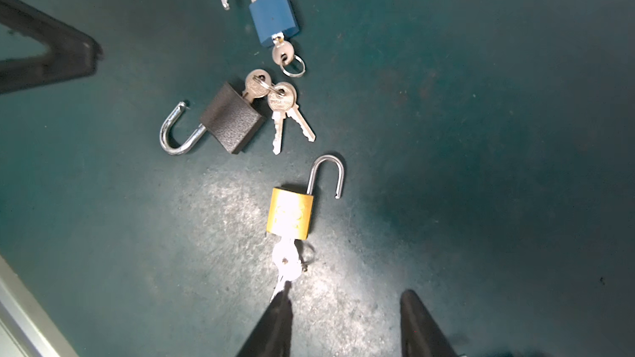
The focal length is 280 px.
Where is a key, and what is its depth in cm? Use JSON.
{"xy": [282, 97], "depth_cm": 17.4}
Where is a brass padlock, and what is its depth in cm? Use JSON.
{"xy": [290, 205], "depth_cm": 16.3}
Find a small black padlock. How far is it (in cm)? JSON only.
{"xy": [231, 119], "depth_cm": 17.0}
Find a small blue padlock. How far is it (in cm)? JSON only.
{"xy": [270, 9], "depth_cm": 17.0}
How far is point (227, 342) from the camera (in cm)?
17.4
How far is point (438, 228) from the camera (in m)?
0.164
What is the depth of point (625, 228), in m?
0.153
